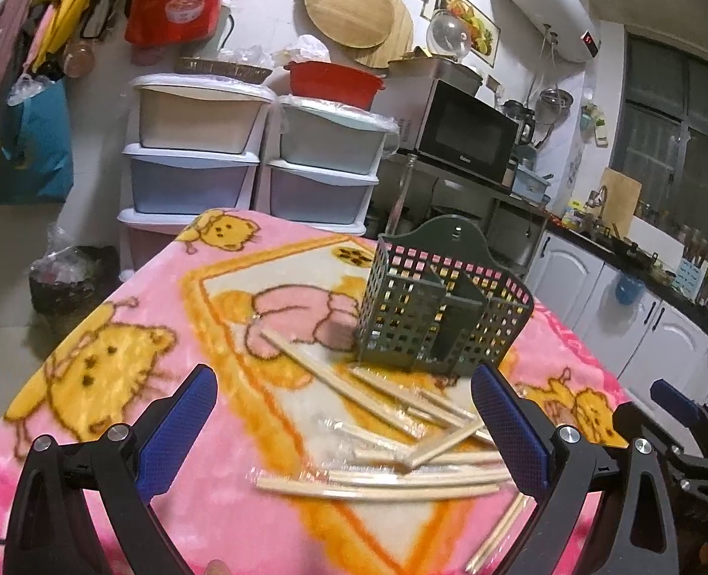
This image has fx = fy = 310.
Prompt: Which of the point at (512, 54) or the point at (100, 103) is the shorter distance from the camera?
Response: The point at (100, 103)

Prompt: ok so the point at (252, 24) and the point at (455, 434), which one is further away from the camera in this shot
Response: The point at (252, 24)

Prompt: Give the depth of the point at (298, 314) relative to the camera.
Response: 37.4 centimetres

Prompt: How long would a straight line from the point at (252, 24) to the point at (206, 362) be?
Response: 106.0 centimetres

